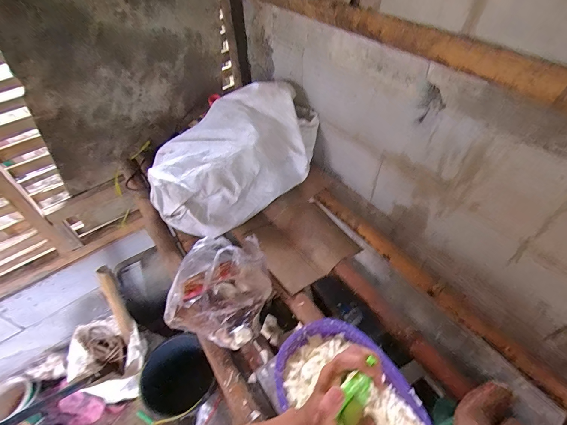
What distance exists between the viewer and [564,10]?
41.1 centimetres

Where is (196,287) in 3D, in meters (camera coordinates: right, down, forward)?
(-0.192, 0.164, 0.643)

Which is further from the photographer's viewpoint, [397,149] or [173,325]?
[397,149]

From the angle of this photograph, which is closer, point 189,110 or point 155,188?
point 155,188

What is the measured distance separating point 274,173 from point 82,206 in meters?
0.782

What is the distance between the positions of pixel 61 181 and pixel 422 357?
1272 millimetres

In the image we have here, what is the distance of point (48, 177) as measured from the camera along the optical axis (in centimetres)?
104.2

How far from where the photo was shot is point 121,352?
127.2 centimetres

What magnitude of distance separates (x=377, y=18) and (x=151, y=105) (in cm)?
86.1

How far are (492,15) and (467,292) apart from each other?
26.70 inches

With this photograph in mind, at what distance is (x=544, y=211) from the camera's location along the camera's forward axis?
576mm

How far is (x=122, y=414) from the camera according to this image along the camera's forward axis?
132.1 cm

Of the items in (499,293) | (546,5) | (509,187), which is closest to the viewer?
(546,5)

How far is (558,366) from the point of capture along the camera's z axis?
2.253 ft

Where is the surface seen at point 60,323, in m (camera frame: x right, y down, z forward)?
(-0.987, 0.493, 1.296)

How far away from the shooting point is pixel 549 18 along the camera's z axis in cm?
42.5

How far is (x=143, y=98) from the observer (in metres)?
1.091

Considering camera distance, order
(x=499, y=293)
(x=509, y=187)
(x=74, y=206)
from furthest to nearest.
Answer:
(x=74, y=206) > (x=499, y=293) > (x=509, y=187)

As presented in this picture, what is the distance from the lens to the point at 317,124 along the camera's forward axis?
3.379ft

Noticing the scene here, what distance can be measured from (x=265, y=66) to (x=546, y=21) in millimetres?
895

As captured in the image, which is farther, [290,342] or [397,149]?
[397,149]

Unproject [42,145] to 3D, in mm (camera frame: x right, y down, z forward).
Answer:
(-808, -224, 982)

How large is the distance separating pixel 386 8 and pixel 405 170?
397 mm
